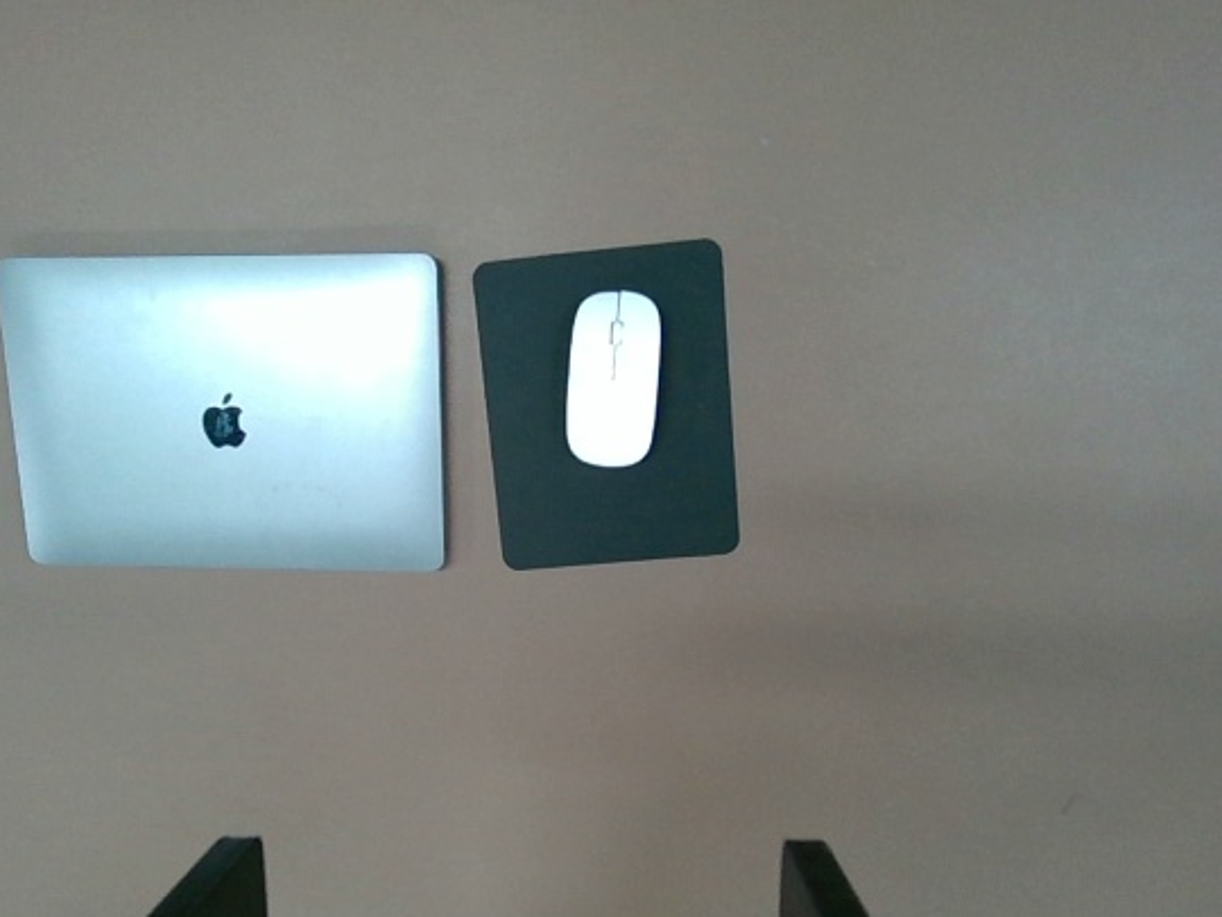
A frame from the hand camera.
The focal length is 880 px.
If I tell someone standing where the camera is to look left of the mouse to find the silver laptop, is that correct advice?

yes

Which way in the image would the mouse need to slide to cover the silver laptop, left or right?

left

